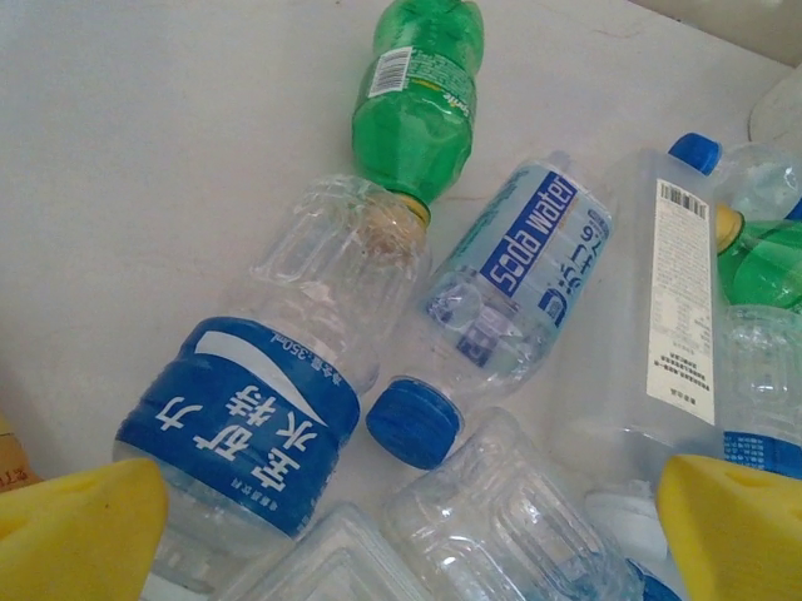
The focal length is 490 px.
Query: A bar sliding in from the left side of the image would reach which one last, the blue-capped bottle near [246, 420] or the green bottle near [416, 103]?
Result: The green bottle
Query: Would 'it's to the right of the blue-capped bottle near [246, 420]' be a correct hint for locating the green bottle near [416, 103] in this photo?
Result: Yes
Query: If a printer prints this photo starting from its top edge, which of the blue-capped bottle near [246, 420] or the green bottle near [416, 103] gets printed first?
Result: The green bottle
